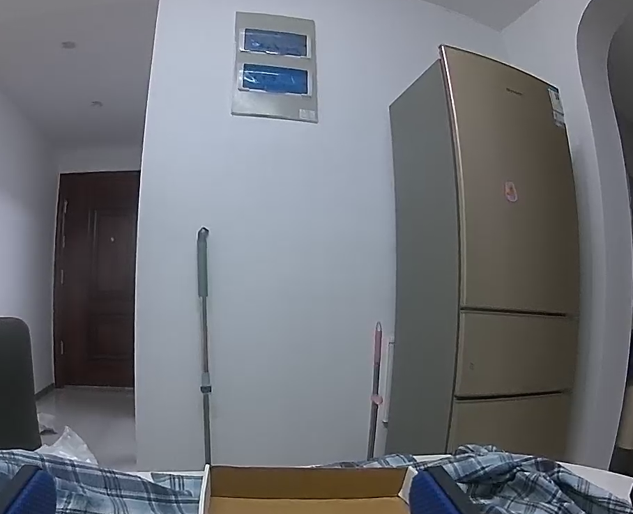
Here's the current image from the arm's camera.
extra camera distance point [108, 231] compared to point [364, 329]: 222cm
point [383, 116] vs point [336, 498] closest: point [336, 498]
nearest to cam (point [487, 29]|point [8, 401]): point [8, 401]
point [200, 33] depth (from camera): 154cm
